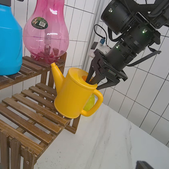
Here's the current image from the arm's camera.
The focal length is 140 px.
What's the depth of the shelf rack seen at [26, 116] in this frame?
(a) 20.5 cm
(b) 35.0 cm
b
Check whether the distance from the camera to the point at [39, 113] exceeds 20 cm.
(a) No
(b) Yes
b
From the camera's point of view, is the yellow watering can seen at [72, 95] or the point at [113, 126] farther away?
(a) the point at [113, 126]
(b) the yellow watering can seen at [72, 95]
a
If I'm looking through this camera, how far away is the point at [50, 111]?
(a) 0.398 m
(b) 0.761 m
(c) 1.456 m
a
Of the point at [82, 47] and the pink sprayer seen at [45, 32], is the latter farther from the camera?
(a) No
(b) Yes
a
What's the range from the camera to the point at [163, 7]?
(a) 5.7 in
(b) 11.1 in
b
